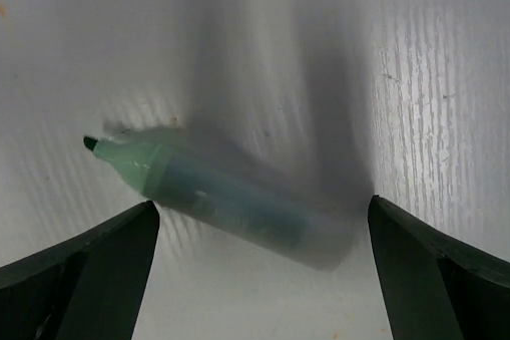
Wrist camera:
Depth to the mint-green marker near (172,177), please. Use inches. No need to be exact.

About 6 inches

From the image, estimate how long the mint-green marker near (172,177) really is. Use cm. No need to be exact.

About 9 centimeters

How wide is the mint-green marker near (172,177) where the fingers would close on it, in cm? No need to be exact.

About 2 centimeters

